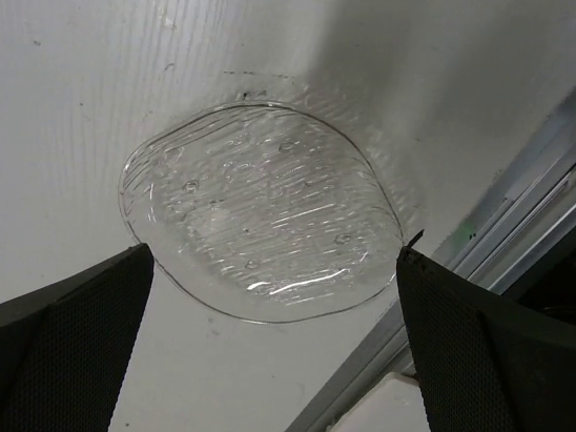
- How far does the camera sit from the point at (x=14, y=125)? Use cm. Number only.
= 22.2
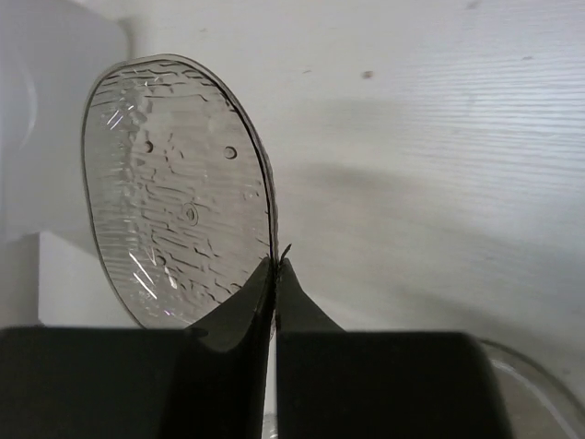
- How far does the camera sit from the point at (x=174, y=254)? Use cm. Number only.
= 19.3
